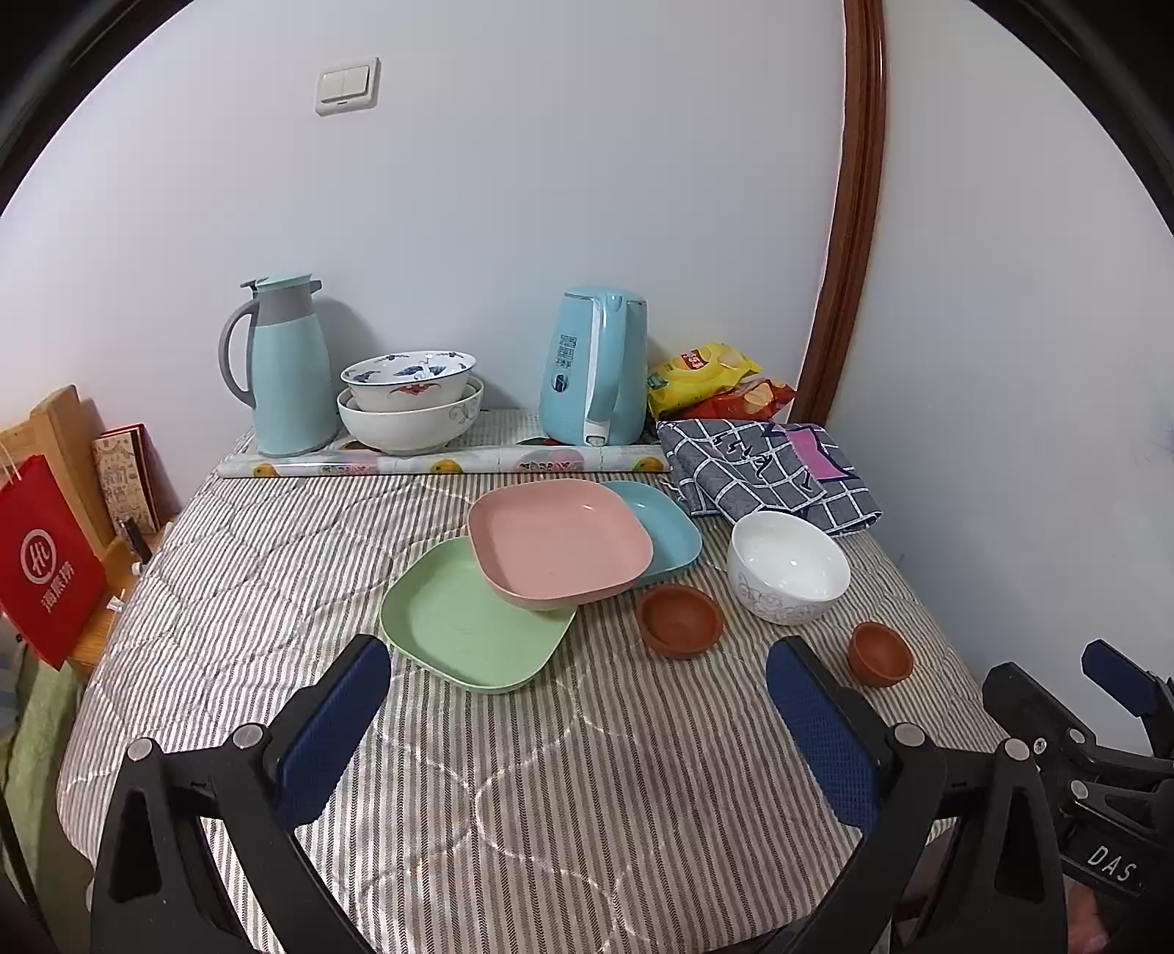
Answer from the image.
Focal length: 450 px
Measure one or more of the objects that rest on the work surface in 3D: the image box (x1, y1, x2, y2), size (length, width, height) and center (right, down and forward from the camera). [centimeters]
small brown bowl: [636, 583, 724, 658]; [6.7, 6.5, 2.8]; [7.5, 12.2, 34.8] cm

